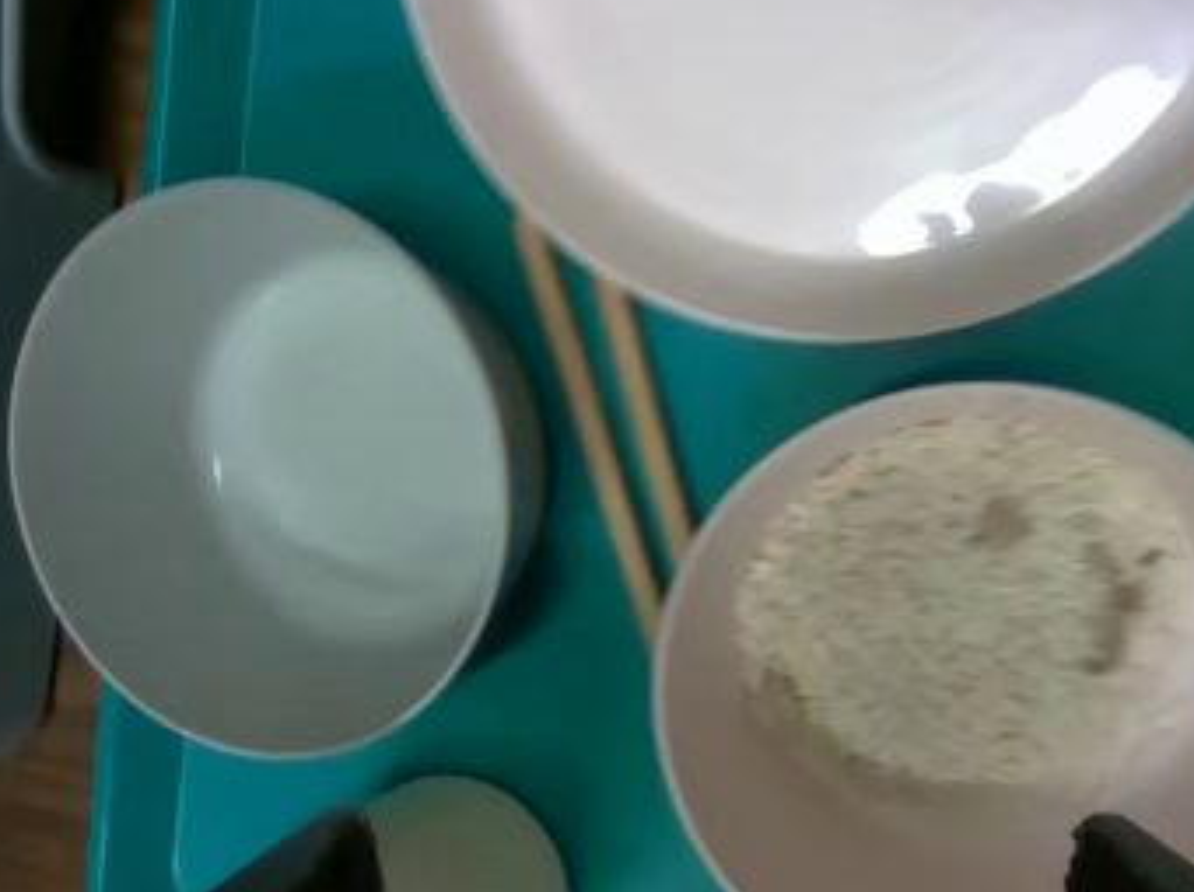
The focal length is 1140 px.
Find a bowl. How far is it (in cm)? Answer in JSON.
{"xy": [274, 411], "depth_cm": 27.8}
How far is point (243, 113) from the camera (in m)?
0.274
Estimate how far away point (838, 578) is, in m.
0.230
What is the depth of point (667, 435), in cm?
25.7
